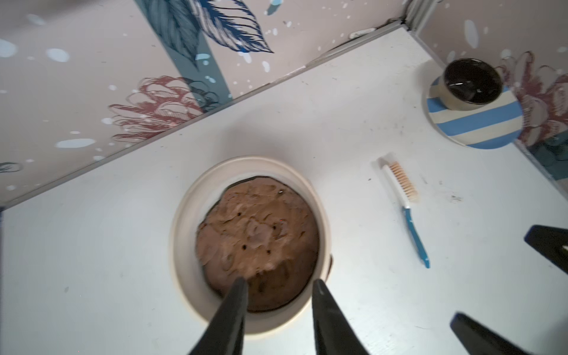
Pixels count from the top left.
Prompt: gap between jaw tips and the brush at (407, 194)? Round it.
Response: ~15 inches.

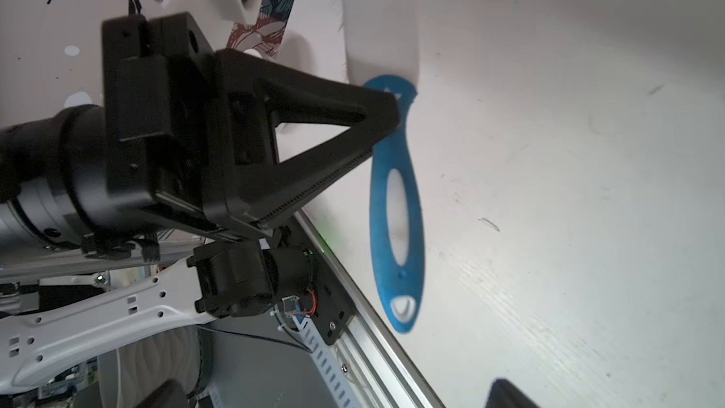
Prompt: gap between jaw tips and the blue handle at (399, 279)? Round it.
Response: ~2 inches.

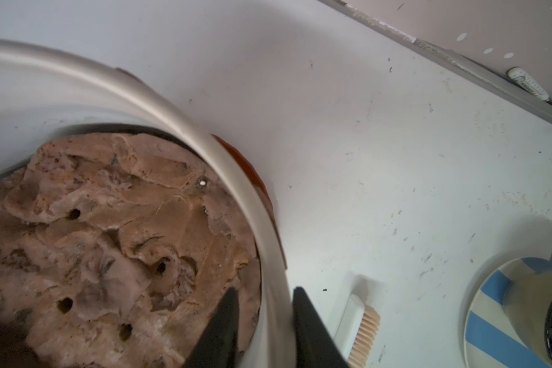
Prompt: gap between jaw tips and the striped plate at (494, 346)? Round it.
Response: ~16 inches.

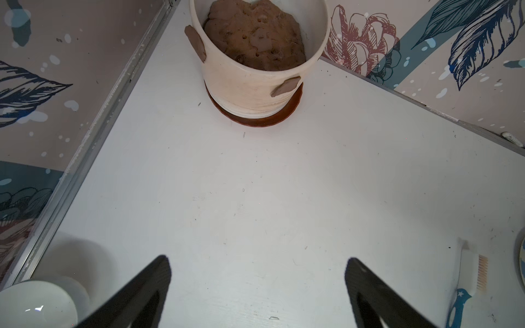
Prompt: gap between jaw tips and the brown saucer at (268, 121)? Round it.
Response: ~13 inches.

